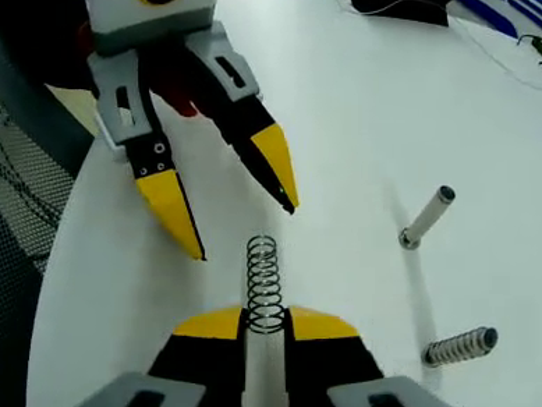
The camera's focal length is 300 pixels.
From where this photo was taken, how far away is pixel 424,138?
0.253 m
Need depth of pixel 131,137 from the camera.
0.127 m
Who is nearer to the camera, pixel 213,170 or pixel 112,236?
pixel 112,236
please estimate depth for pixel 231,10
0.417 m
